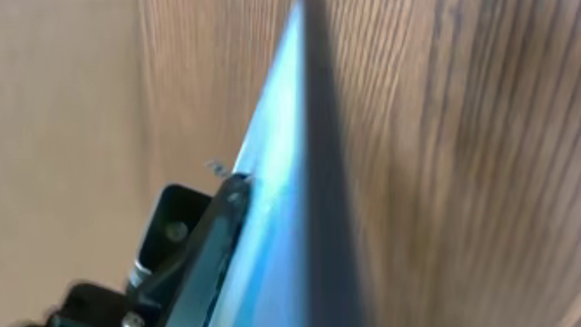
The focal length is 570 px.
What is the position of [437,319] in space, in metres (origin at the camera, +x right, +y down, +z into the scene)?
(0.085, 0.091, 0.331)

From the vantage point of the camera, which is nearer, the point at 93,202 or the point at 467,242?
the point at 467,242

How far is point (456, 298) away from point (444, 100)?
11.1 centimetres

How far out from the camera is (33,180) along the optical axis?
468 millimetres

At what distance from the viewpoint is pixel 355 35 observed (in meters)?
0.311

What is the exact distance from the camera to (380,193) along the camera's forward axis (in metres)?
0.333

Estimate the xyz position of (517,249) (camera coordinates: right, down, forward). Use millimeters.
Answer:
(108, 42, 280)

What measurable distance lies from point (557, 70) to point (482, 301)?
0.126 meters

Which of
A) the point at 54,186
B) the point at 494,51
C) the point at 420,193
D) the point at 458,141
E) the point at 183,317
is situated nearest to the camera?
the point at 183,317

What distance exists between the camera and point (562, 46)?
23.9 centimetres

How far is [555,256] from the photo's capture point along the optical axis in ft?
0.875

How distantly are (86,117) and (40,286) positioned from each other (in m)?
0.179

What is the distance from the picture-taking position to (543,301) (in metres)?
0.278

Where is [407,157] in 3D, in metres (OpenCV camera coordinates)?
(0.062, -0.003, 0.312)

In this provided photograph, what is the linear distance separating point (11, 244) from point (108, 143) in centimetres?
12.6

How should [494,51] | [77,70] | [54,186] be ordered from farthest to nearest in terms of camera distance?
[54,186] > [77,70] > [494,51]

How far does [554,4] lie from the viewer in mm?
237

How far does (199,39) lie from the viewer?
1.364 feet

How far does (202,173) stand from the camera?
18.55 inches

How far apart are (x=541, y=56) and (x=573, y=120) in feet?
0.096

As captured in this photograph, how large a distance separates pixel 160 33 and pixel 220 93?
7.9 cm

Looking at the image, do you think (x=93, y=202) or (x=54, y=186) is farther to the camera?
(x=93, y=202)

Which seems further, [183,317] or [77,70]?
[77,70]
